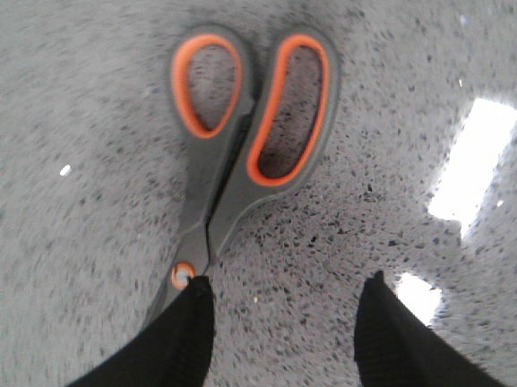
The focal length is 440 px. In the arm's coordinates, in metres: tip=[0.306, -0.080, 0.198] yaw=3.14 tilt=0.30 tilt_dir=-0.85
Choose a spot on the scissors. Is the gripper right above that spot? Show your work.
Scissors: at (224, 190)
Going straight down, the gripper lands at: (319, 234)
Gap right in the image ≈ -0.042 m
Gap up in the image ≈ 0.019 m
Image right, in the arm's axes = (cos(yaw), sin(yaw)) = (cos(3.14), sin(3.14)) = (-1.000, 0.002)
Image up, in the arm's axes = (-sin(yaw), cos(yaw)) = (-0.002, -1.000)
Move = gap right × image right + gap up × image up = -0.042 × (-1.000, 0.002) + 0.019 × (-0.002, -1.000) = (0.042, -0.019) m
New position = tip + move = (0.306, -0.080) + (0.042, -0.019) = (0.348, -0.099) m
Distance to move = √(0.042² + (-0.019)²) = 0.046 m
Lined up (within 0.02 m)? 0.046 ≥ 0.02, so no
